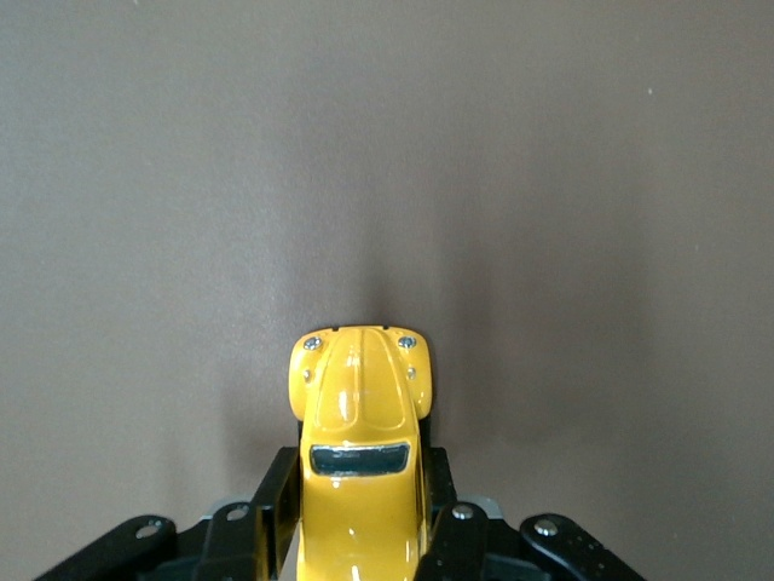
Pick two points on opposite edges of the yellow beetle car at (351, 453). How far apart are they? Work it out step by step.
True size ≈ 3.5 cm
Endpoints: (300, 453), (420, 453)
Size in pixels = 420 - 300 = 120 px
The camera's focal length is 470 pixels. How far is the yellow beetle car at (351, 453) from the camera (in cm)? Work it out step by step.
Distance = focal length · true size / size in pixels = 470 · 3.5 / 120 = 13.7 cm
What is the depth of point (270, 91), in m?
0.170
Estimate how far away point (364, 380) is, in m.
0.141
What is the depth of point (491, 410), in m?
0.172
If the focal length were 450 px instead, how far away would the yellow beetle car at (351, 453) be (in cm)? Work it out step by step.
Distance = focal length · true size / size in pixels = 450 · 3.5 / 120 = 13.1 cm
